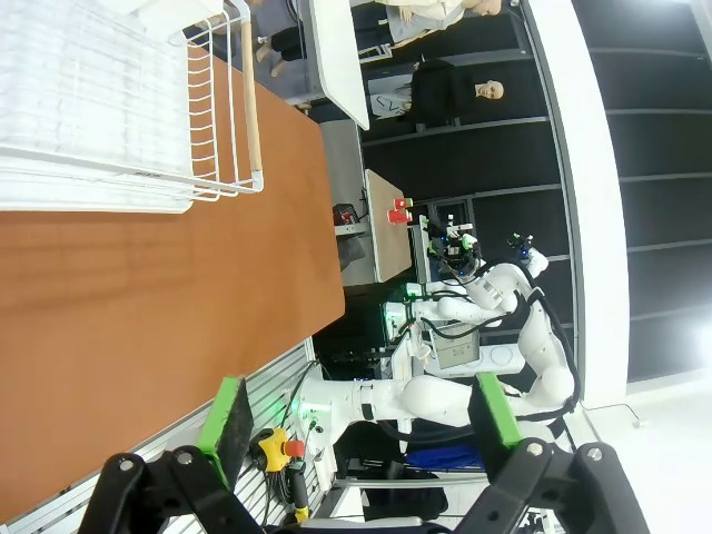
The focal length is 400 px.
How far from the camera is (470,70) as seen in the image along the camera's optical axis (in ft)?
11.073

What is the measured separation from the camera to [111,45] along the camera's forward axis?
0.395 meters

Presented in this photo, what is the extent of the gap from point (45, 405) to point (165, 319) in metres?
0.213

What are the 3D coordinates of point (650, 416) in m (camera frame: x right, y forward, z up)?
(2.892, 3.031, -1.411)

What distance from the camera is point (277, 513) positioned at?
0.810m

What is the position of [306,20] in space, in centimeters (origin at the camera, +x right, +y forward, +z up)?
(-16.1, 113.9, 82.8)

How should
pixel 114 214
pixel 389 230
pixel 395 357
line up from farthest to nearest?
pixel 389 230 → pixel 395 357 → pixel 114 214

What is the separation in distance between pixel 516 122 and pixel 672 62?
1.967 meters

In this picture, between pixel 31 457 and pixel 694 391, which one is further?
pixel 694 391

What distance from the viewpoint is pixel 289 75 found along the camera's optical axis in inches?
96.89

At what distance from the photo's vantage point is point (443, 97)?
2.993m

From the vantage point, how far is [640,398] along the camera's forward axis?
3392 mm

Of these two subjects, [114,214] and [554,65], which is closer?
[114,214]

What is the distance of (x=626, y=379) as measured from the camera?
3.498m

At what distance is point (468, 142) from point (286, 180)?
3.048 meters

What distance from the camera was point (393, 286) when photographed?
2.513 m

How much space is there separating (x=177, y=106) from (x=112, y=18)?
0.178 metres

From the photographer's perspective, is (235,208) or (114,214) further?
(235,208)

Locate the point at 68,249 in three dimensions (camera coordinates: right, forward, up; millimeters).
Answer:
(-296, 341, 24)

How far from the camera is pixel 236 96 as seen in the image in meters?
0.709

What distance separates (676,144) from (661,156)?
0.256m

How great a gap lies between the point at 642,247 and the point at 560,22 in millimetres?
2315

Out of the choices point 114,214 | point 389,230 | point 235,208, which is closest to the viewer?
point 114,214
